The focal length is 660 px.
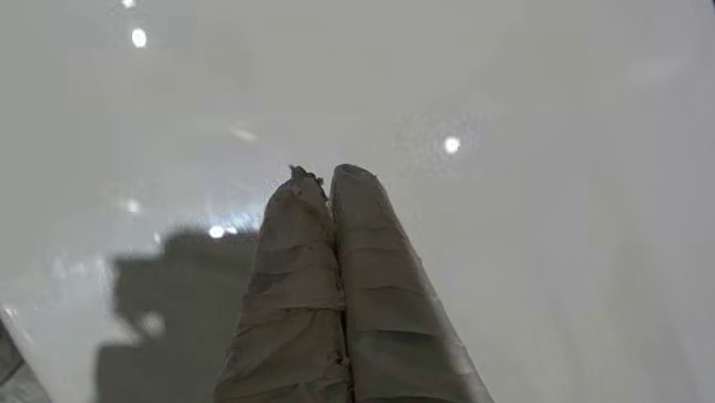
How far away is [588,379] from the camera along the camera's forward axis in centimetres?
33.1

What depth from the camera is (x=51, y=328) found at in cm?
27.6

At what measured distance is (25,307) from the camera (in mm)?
275

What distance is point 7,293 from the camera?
274 mm

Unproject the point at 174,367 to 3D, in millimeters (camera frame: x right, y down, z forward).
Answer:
(-83, 75, 286)

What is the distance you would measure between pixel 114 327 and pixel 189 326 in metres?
0.03

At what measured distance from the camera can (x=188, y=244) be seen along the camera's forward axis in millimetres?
291

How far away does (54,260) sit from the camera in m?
0.28

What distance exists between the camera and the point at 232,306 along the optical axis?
29.3cm

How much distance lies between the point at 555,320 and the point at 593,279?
0.03 meters

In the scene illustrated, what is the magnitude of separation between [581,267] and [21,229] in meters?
0.26

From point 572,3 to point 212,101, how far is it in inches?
7.12

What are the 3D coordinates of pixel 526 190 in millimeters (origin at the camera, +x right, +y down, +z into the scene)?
(79, -5, 329)

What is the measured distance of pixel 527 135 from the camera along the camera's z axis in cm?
33.0

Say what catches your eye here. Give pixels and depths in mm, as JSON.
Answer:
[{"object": "closed white lid", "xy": [526, 160], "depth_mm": 330}]
